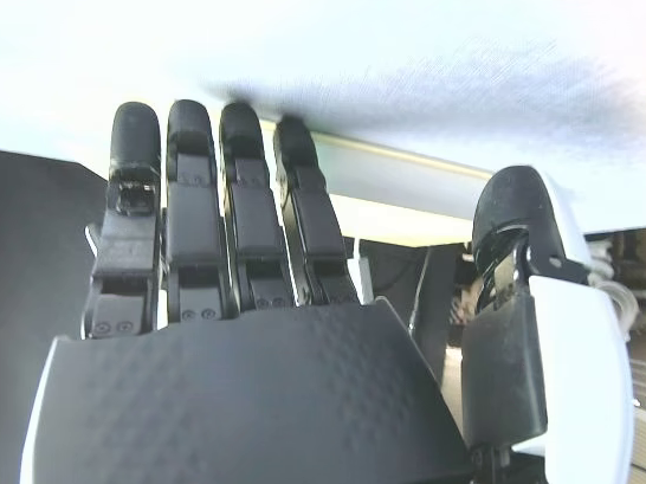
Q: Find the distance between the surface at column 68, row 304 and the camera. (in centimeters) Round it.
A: 50 centimetres
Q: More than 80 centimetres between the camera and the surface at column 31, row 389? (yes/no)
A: no
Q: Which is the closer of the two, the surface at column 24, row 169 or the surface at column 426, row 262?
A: the surface at column 24, row 169
